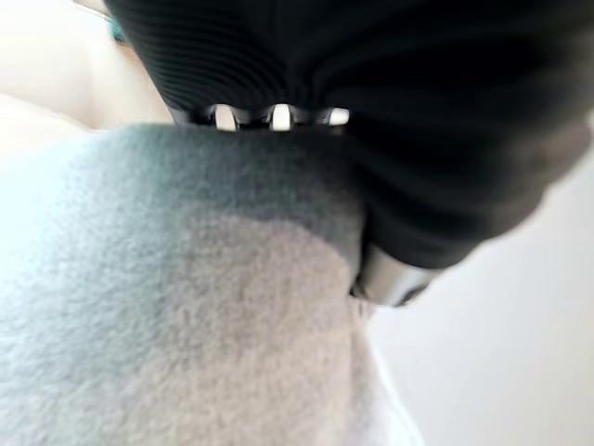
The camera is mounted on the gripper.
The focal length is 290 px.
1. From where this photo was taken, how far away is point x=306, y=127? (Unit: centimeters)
Close to 9.4cm.
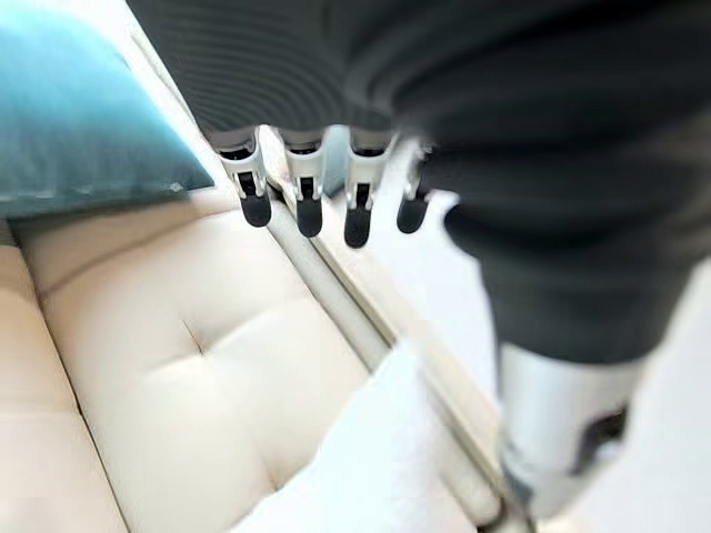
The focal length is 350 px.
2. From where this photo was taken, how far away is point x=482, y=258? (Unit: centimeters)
Close to 7.1cm.
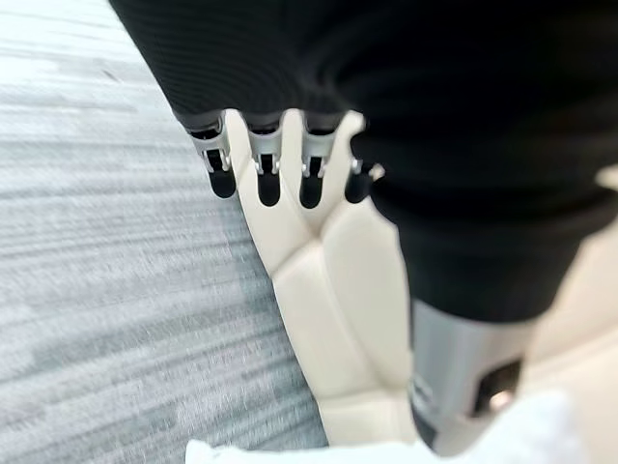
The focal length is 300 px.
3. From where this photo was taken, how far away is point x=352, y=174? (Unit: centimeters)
Close to 15.4cm.
